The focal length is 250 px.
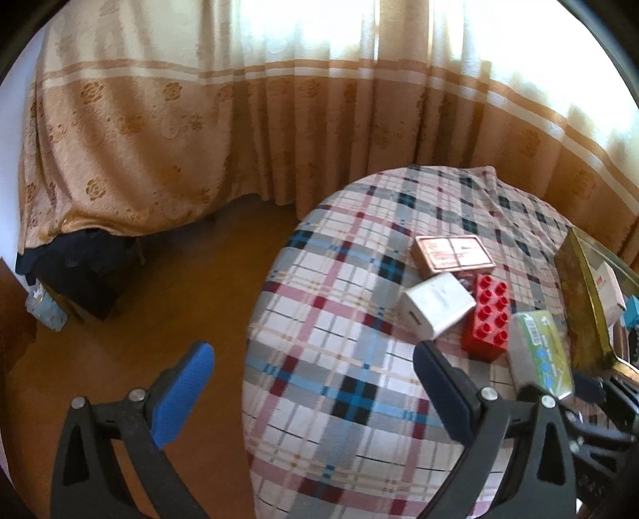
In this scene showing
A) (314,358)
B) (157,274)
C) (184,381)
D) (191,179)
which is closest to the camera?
(184,381)

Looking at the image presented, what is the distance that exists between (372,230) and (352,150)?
605mm

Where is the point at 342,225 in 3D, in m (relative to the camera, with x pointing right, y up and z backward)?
(0.027, 0.042, -0.214)

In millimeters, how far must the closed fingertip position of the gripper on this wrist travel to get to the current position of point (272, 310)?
37

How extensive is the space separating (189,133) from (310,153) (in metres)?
0.487

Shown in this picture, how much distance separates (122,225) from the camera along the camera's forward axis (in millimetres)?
644

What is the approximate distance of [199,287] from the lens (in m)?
0.935

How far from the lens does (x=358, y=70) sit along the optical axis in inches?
20.15

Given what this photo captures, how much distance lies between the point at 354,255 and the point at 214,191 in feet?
3.277

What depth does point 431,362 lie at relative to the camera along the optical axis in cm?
8.7

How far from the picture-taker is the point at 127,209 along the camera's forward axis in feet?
2.114

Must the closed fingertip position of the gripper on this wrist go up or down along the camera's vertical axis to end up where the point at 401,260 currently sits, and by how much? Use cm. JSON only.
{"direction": "up", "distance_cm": 4.5}

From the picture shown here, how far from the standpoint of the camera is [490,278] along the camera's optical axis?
0.514 feet

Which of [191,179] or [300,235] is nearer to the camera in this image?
[300,235]

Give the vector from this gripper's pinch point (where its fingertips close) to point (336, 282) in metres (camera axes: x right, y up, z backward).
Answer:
(0.017, 0.029, -0.042)

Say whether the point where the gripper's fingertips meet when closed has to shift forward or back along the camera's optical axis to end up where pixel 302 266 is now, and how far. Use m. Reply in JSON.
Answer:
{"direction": "forward", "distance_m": 0.050}

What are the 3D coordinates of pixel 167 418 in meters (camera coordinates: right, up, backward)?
(-0.049, -0.049, -0.061)

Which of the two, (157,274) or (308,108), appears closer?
(308,108)

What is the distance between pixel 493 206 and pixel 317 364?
303 mm

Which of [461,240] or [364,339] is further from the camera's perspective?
[461,240]

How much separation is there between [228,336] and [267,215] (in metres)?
0.648

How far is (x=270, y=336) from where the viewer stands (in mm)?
143

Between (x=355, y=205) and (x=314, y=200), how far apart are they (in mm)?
795

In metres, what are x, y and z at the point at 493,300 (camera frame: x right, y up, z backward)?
(0.137, -0.020, -0.148)

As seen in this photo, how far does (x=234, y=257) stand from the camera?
1.038 m

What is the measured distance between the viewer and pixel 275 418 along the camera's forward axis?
0.361 ft

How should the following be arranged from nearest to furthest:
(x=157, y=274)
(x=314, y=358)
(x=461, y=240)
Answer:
(x=314, y=358) → (x=461, y=240) → (x=157, y=274)
